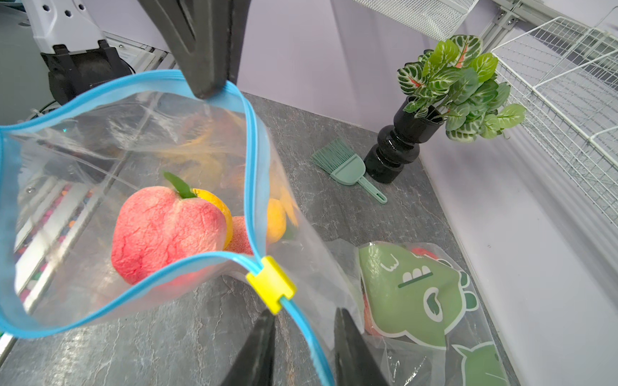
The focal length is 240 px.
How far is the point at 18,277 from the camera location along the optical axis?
0.268 meters

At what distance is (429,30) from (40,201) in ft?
2.218

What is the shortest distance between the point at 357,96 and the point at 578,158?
1.581 ft

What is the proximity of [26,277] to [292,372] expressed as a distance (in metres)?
0.334

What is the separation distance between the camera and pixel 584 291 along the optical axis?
401 millimetres

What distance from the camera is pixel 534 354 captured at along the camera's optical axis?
437mm

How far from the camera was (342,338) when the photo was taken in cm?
7.8

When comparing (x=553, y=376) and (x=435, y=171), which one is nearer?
(x=553, y=376)

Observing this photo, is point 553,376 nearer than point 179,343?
No

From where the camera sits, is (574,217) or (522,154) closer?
(574,217)

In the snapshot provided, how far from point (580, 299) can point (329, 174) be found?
46.2 cm

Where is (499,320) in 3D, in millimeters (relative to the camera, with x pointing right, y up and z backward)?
(376, -236, -492)

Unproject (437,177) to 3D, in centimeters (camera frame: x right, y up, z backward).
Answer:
(37.1, 4.2, -70.9)

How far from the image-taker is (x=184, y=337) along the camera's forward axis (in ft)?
0.961

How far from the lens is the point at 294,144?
1.901ft

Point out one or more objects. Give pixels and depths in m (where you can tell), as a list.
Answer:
- yellow slider (272, 285)
- leafy plant (458, 86): 0.413 m
- black vase (394, 153): 0.551 m

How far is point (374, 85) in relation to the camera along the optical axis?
0.674m

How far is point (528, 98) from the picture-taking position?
1.238 feet
